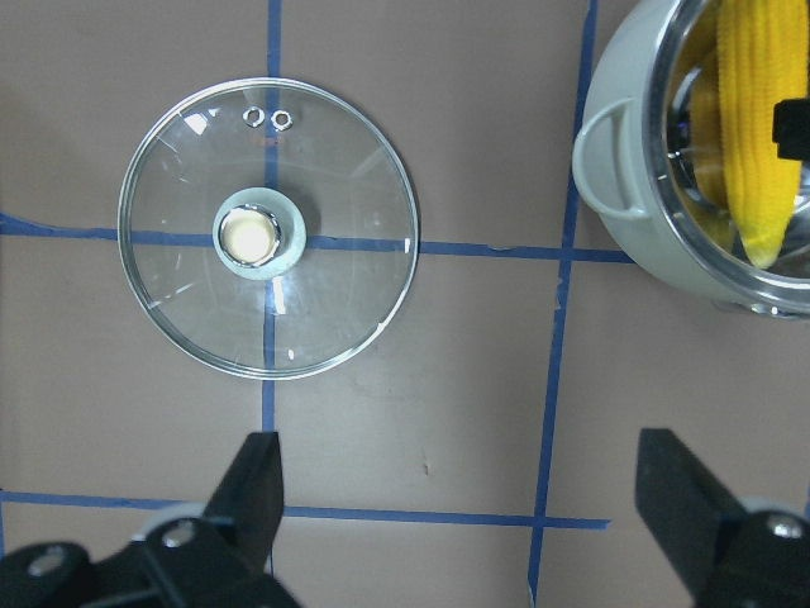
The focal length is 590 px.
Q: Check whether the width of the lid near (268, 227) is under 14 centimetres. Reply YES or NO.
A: NO.
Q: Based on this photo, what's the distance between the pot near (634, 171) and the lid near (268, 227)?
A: 24.2 centimetres.
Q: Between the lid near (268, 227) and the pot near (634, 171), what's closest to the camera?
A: The pot.
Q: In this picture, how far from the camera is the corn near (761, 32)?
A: 35.5 centimetres.
